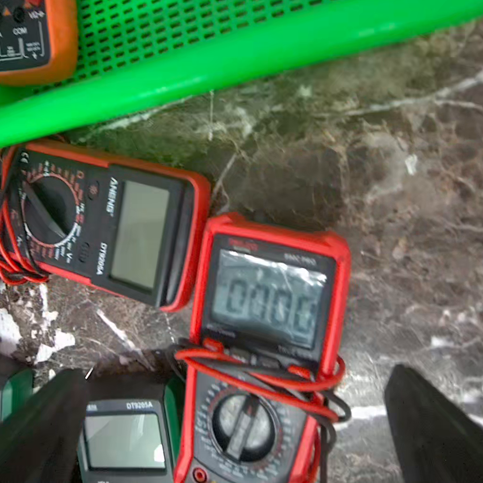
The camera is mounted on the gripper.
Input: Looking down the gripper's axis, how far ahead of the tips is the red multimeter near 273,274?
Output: 7.2 centimeters or so.
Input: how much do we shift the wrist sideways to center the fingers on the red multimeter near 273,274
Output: Roughly 2.0 centimeters to the right.
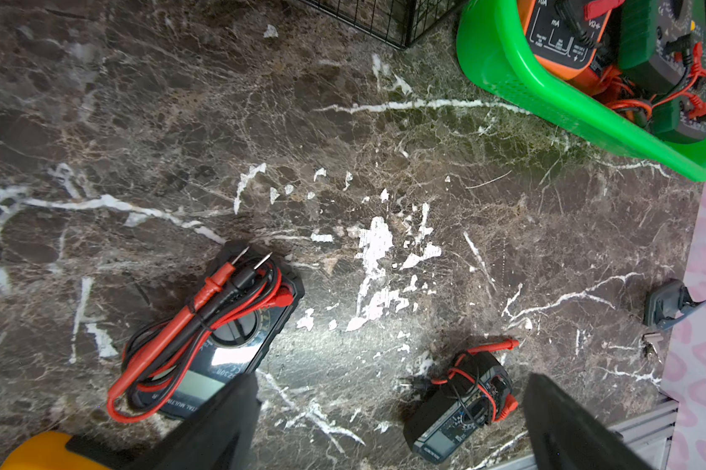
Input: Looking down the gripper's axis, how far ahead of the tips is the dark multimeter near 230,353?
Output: 7.9 centimeters or so.
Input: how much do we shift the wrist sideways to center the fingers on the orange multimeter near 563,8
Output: Roughly 12.3 centimeters to the right.
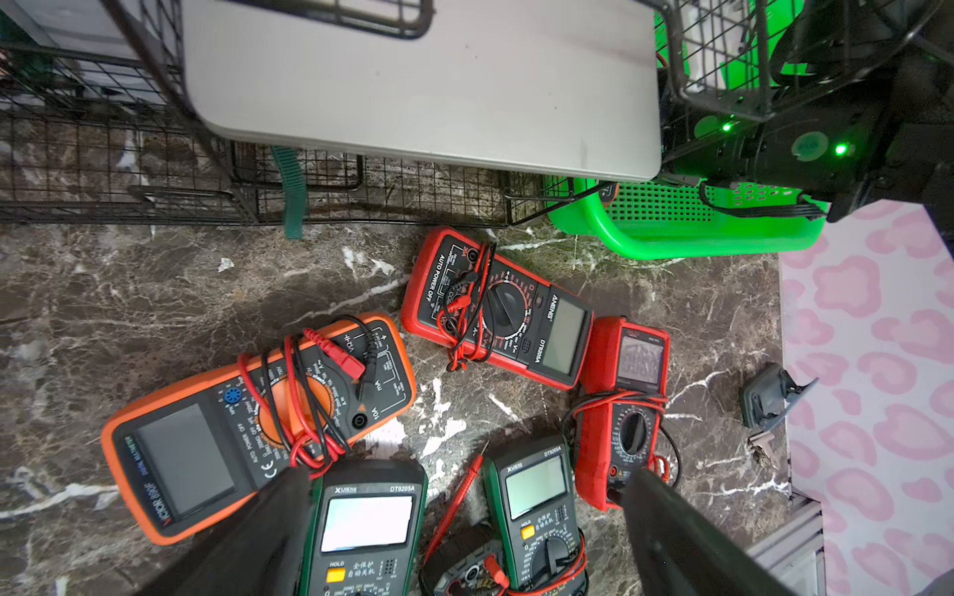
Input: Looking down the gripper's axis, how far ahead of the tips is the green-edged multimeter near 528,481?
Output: 14.0 centimeters or so.
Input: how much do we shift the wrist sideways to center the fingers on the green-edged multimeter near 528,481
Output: Roughly 5.8 centimeters to the right.
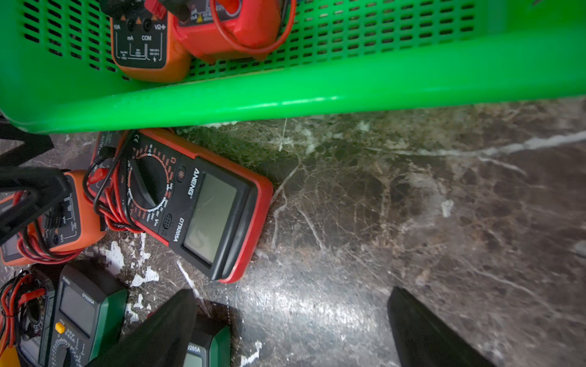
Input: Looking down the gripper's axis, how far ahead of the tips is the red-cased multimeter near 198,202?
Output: 8.1 centimeters or so.
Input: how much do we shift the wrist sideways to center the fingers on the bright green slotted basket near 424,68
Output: Roughly 3.9 centimeters to the right.
